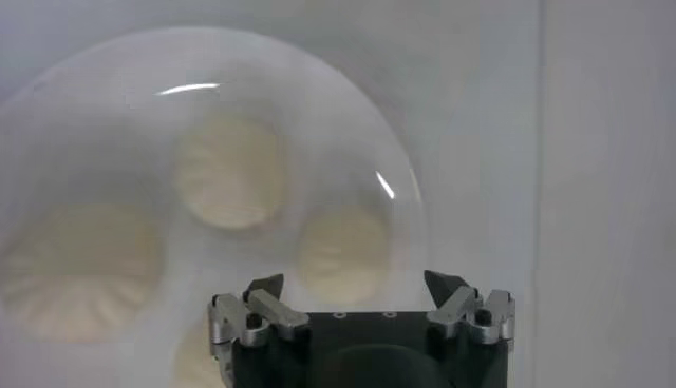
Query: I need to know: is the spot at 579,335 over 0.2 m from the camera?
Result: yes
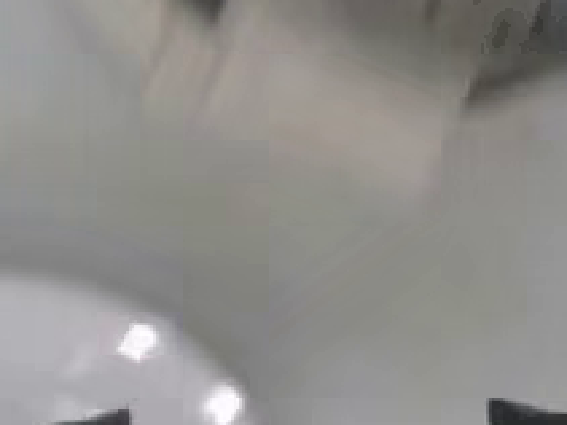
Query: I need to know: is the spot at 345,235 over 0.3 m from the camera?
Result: yes
